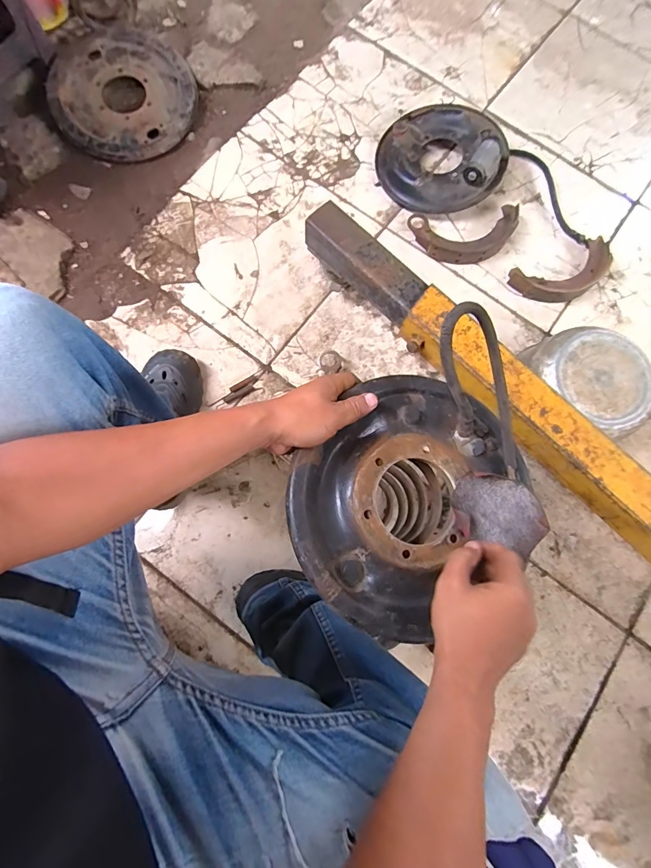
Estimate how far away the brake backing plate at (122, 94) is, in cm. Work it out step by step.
Opposite edges: (45, 94), (198, 94)
Actual size parallel to the image plane ~ 33.7 cm
Size in the image = 198 - 45 = 153 px
Focal length ~ 400 px
Depth = focal length * actual size / size in the image = 400 * 33.7 / 153 = 88.1 cm
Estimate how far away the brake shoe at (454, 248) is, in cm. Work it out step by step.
Opposite edges: (408, 226), (518, 214)
Actual size parallel to the image plane ~ 23.6 cm
Size in the image = sqrt((518 - 408)**2 + (226 - 214)**2) = 111 px
Depth = focal length * actual size / size in the image = 400 * 23.6 / 111 = 85.0 cm
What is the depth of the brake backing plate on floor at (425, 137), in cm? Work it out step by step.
Opposite edges: (374, 160), (508, 159)
Actual size parallel to the image plane ~ 28.9 cm
Size in the image = sqrt((508 - 374)**2 + (160 - 159)**2) = 134 px
Depth = focal length * actual size / size in the image = 400 * 28.9 / 134 = 86.3 cm
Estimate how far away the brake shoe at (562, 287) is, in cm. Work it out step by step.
Opposite edges: (508, 286), (609, 247)
Actual size parallel to the image plane ~ 22.3 cm
Size in the image = sqrt((609 - 508)**2 + (286 - 247)**2) = 108 px
Depth = focal length * actual size / size in the image = 400 * 22.3 / 108 = 82.6 cm
